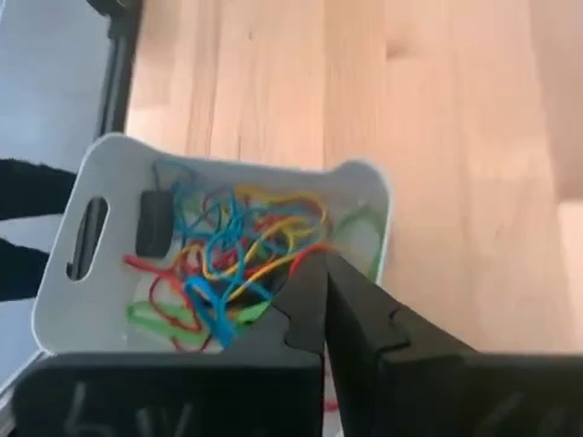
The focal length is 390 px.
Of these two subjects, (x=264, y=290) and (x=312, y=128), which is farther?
(x=312, y=128)

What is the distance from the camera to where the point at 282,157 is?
0.298 m

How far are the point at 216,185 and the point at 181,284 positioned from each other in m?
0.078

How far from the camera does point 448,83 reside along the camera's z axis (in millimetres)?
274

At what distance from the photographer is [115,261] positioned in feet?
0.925

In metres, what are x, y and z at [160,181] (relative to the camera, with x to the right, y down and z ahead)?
(-0.098, -0.028, 0.292)

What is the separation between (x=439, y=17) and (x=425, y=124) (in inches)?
3.35

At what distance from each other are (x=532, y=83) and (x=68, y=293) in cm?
32.8

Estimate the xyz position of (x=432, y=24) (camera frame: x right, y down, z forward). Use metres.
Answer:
(0.103, -0.141, 0.288)

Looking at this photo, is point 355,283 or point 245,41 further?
point 245,41

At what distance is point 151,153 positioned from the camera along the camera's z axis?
0.868 ft

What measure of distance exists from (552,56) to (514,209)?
106mm

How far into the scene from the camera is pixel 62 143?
1.419 meters

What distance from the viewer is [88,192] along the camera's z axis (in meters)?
0.252

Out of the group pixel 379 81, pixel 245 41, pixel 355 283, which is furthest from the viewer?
pixel 245 41

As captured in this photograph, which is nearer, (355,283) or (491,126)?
(355,283)

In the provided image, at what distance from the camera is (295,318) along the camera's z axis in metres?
0.069

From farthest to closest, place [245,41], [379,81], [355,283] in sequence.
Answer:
[245,41]
[379,81]
[355,283]

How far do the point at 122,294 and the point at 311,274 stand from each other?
0.802 feet

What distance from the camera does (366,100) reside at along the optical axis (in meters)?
0.289

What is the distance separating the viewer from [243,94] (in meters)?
0.323

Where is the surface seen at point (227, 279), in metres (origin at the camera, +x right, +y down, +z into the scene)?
(-0.038, 0.036, 0.233)

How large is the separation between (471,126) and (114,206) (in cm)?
24.8
